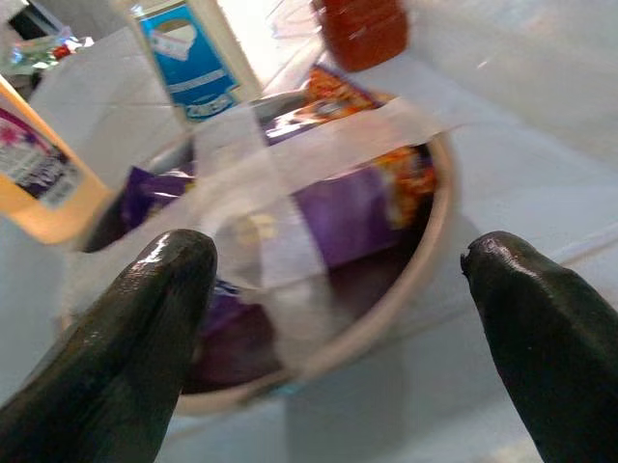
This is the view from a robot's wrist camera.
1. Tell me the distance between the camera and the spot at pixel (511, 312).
It's about 0.079 m away.
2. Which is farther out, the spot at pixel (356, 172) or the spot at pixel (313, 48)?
The spot at pixel (313, 48).
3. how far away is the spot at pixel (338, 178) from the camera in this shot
Somewhere near 0.153 m.
